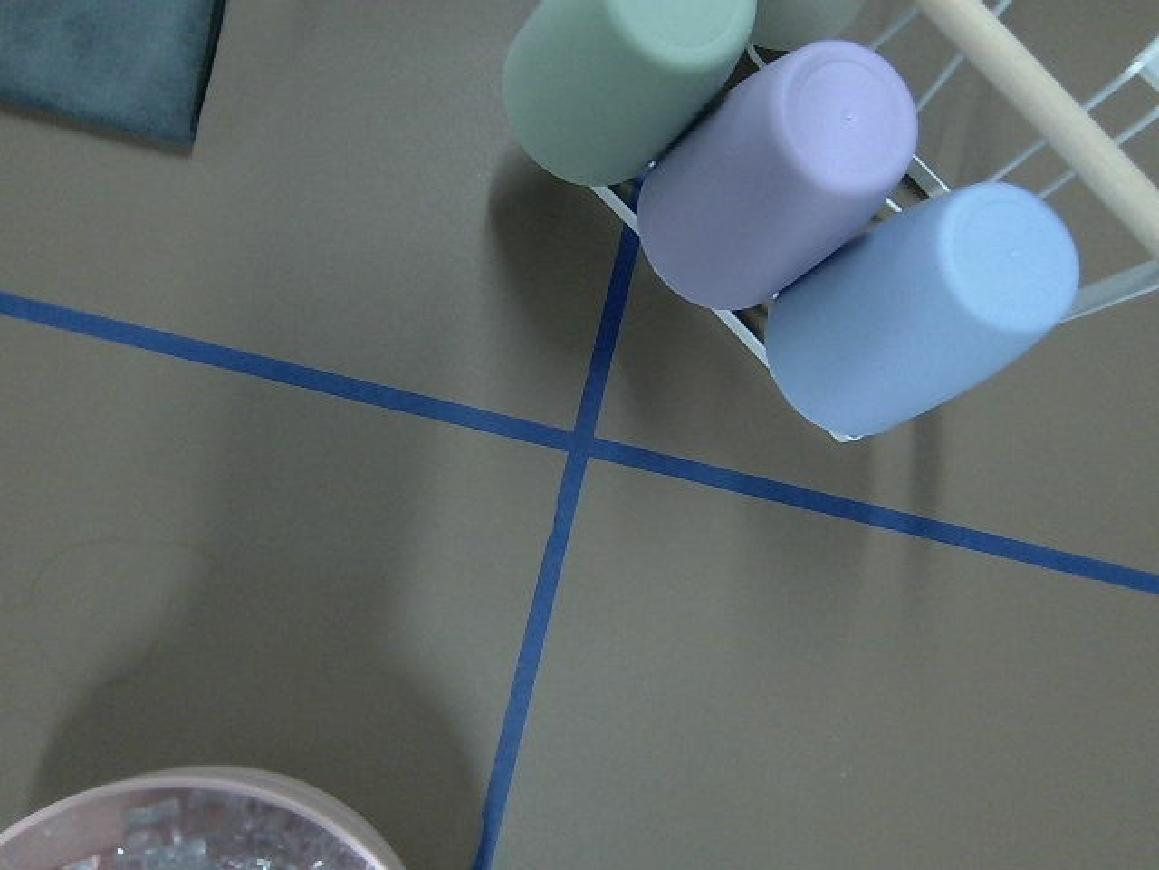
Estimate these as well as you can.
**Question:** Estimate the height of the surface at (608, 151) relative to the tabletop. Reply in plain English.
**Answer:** Its height is 9.0 cm.

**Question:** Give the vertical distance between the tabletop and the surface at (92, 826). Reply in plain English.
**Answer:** Its height is 4.3 cm.

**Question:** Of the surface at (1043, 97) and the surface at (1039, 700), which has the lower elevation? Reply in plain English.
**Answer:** It's the surface at (1039, 700).

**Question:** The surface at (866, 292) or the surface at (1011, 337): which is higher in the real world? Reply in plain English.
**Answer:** It's the surface at (1011, 337).

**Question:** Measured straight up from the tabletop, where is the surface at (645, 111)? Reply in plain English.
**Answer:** Its height is 12.6 cm.

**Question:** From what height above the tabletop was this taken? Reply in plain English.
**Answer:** The camera is at 40.6 cm.

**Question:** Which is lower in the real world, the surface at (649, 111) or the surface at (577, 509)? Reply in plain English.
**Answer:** The surface at (577, 509) is lower.

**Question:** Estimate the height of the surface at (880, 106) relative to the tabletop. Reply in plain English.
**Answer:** Its height is 15.5 cm.

